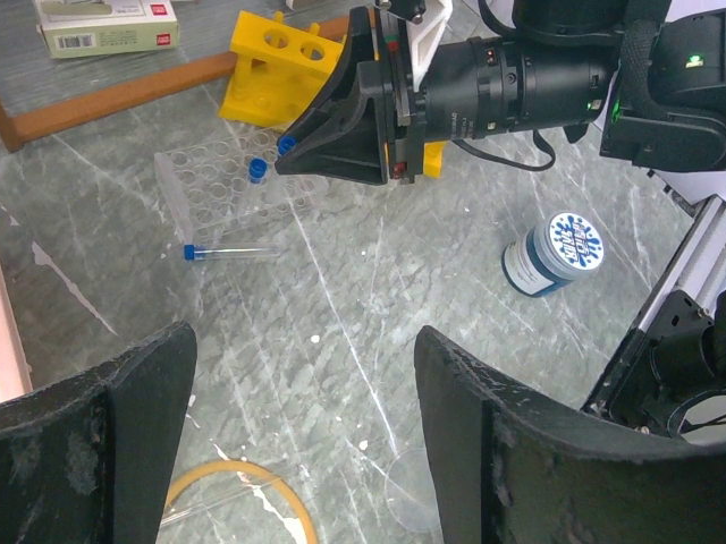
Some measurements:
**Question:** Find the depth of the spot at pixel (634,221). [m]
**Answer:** 0.609 m, roughly.

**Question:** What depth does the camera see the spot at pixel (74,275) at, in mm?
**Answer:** That's 366 mm.

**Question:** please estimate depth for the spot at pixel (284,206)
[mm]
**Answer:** That's 453 mm.

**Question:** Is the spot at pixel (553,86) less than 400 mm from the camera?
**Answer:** Yes

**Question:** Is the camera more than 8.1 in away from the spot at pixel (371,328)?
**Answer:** Yes

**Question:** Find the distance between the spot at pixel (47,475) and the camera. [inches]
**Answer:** I'd say 2.6 in.

